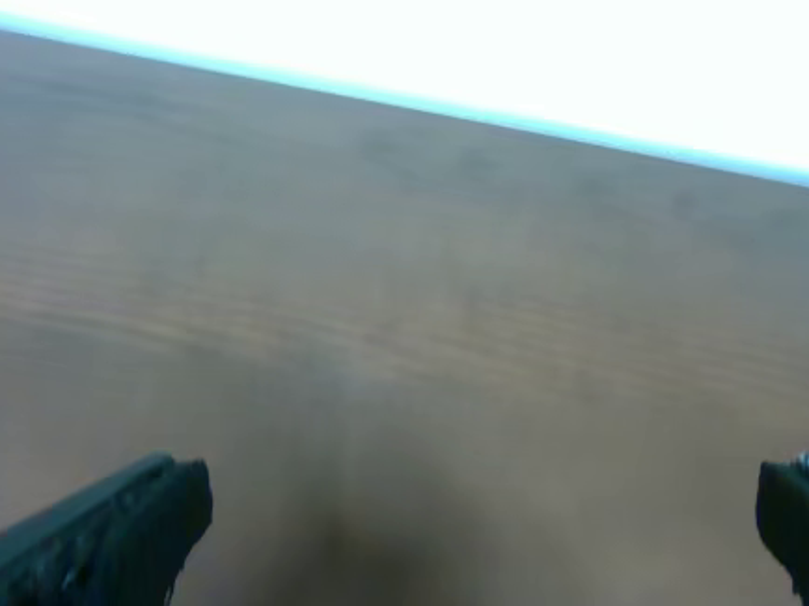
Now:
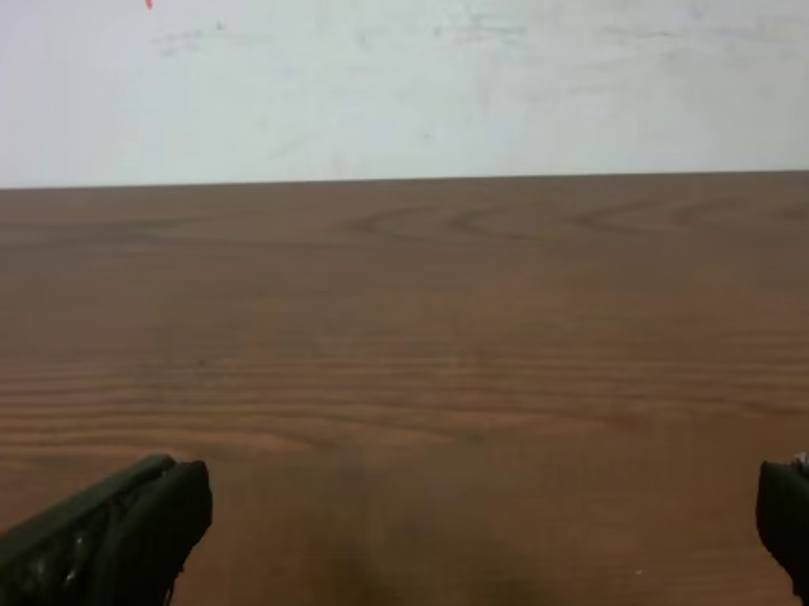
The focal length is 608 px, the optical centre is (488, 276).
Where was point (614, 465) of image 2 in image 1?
[574, 435]
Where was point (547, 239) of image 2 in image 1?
[548, 201]
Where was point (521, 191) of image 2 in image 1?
[531, 144]
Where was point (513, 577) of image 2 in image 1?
[468, 521]
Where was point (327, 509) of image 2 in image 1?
[307, 431]
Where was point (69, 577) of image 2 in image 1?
on the gripper
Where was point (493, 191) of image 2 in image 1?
[503, 138]
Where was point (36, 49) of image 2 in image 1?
out of view
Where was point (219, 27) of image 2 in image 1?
out of view
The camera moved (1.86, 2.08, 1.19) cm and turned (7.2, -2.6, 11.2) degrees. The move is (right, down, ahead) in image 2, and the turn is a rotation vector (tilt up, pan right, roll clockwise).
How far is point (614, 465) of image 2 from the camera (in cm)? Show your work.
In image 1: (574, 435)
Lens distortion: small
With the camera's turn undone = (574, 435) rotated by (-7.2, 2.6, -11.2) degrees = (645, 497)
Parallax in y = 497 - 465 = 32 px
Pixels from centre = 497 - 276 = 221 px
Depth = (focal length × move down - pixels from centre × move ahead) / parallax = (608 × 2.08 - 221 × 1.19) / 32 = (1264.64 - 262.99) / 32 = 1001.65 / 32 = 31.3 cm
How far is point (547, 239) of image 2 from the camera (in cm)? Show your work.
In image 1: (548, 201)
Lens distortion: small
With the camera's turn undone = (548, 201) rotated by (-7.2, 2.6, -11.2) degrees = (567, 264)
Parallax in y = 264 - 239 = 25 px
Pixels from centre = 264 - 276 = -12 px
Depth = (focal length × move down - pixels from centre × move ahead) / parallax = (608 × 2.08 - (-12) × 1.19) / 25 = (1264.64 - (-14.28)) / 25 = 1278.92 / 25 = 51.2 cm
